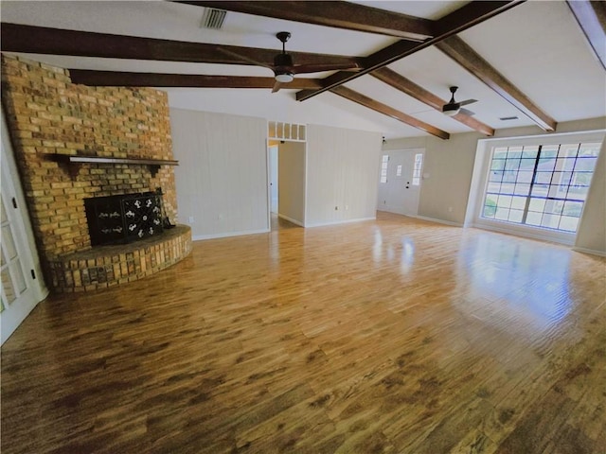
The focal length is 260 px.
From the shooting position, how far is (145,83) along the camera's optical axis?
11.3 ft

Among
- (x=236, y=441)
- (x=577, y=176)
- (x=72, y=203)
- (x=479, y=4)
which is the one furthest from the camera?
(x=577, y=176)

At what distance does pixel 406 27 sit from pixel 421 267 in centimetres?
305

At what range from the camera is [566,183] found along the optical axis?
17.5ft

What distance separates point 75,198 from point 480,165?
821 centimetres

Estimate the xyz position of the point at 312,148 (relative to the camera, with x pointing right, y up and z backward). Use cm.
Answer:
(24, 188, -614)

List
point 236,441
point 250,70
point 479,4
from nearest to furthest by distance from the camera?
point 236,441 < point 479,4 < point 250,70

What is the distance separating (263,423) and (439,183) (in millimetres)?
7453

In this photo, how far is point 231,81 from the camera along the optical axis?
3947mm

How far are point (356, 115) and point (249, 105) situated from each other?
8.98 feet

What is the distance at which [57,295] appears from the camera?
2861 mm

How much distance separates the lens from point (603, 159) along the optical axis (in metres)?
4.61

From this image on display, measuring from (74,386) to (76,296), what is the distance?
1.54 m

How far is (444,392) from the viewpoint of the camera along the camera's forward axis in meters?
1.73

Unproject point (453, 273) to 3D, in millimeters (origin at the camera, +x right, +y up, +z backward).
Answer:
(2178, -680, -3703)

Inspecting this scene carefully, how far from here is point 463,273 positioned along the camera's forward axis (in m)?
3.72

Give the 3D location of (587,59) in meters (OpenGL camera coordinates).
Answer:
(3.32, 1.96, -2.98)

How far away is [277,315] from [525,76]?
4.62 m

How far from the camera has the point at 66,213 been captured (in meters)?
3.02

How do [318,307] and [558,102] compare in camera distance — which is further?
[558,102]

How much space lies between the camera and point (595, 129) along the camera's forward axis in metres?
4.63

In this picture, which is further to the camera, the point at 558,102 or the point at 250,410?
the point at 558,102

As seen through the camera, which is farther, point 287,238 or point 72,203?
point 287,238
